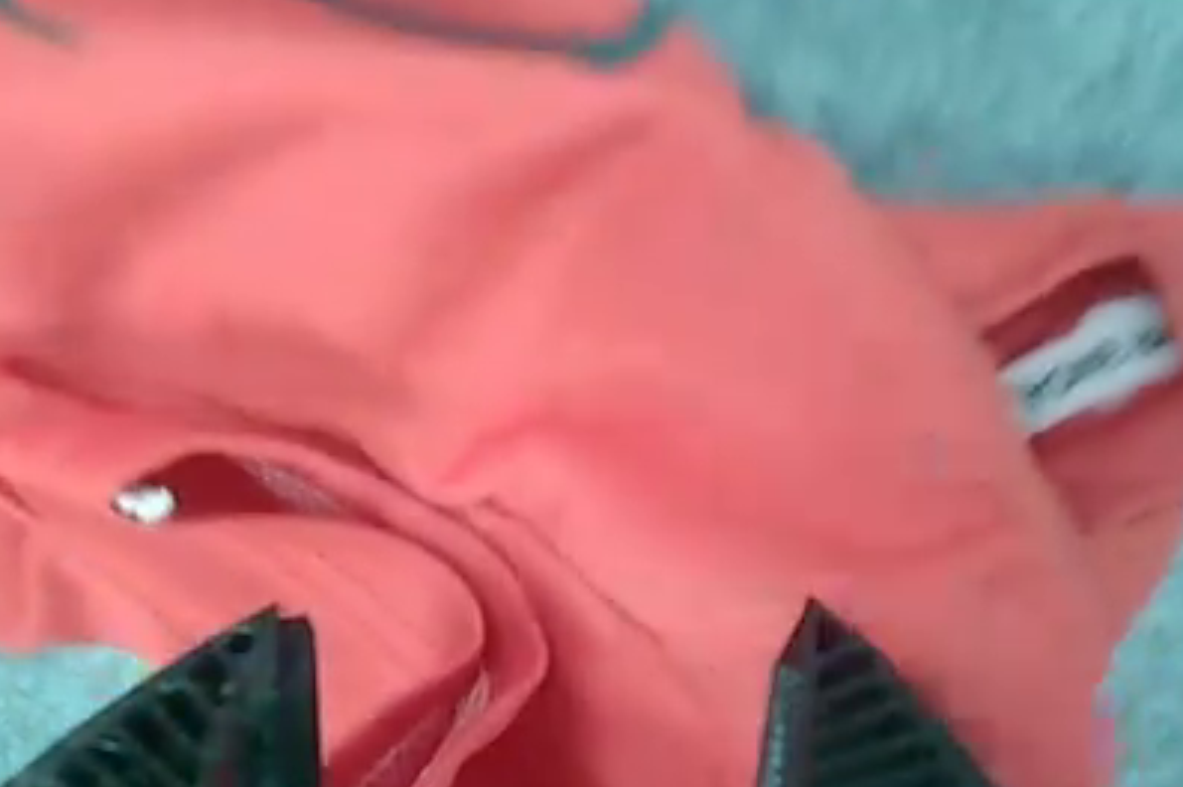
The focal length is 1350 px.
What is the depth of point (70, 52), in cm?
17.1
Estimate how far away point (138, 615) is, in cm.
20.6
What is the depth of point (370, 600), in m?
0.19
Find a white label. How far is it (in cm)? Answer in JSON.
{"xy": [1121, 347], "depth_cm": 17.4}
